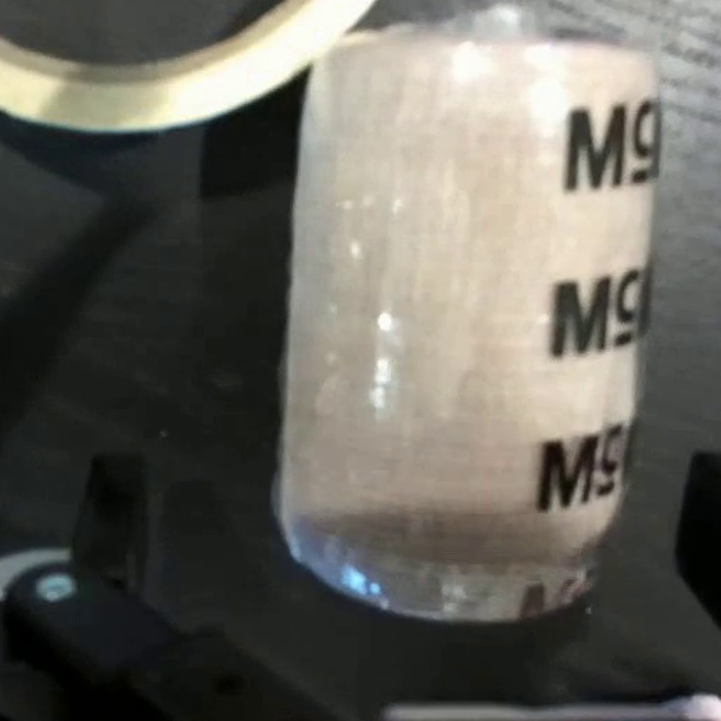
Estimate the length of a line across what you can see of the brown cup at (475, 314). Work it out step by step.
Physical size ≈ 5.0 cm
Edge pixels: (288, 303), (649, 325)
Size in pixels = √((649 - 288)² + (325 - 303)²) = 362 px
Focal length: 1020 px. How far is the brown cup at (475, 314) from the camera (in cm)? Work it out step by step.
Distance = focal length · physical size / size in pixels = 1020 · 5.0 / 362 = 14.1 cm
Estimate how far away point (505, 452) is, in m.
0.133
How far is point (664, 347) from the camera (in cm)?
18.2
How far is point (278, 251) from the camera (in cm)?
17.6
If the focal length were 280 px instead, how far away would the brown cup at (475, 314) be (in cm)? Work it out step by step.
Distance = focal length · physical size / size in pixels = 280 · 5.0 / 362 = 3.9 cm
